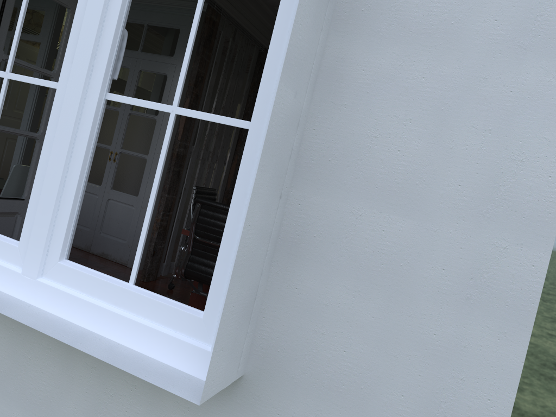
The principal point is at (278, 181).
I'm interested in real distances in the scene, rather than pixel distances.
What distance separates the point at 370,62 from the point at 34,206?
1.19m

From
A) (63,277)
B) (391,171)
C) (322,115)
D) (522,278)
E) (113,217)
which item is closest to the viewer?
(522,278)

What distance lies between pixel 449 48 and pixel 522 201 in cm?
45

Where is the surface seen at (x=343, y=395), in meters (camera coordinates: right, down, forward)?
(0.18, 0.59, 1.32)

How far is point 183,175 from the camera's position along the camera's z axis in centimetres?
489

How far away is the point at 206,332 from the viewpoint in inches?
53.3

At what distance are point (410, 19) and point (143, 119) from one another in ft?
13.9

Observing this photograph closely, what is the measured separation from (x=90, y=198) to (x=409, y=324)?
4.70 metres

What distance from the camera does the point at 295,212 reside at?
1.42m

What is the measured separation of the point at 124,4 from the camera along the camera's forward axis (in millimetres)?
1564

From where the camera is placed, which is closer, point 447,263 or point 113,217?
point 447,263

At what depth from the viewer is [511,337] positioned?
1191 millimetres

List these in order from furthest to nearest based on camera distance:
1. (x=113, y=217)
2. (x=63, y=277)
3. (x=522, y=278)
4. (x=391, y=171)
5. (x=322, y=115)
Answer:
1. (x=113, y=217)
2. (x=63, y=277)
3. (x=322, y=115)
4. (x=391, y=171)
5. (x=522, y=278)

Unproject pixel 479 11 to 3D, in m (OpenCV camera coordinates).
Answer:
(0.54, -0.45, 1.28)

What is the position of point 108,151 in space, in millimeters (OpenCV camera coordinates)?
(-1857, -328, 5278)

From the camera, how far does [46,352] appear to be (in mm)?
1700

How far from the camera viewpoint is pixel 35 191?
1619 mm

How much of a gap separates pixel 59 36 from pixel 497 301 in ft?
10.4

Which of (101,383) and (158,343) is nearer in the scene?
(158,343)

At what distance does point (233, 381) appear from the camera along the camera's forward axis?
136cm

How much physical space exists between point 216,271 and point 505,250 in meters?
0.77

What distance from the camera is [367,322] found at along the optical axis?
1.32 m
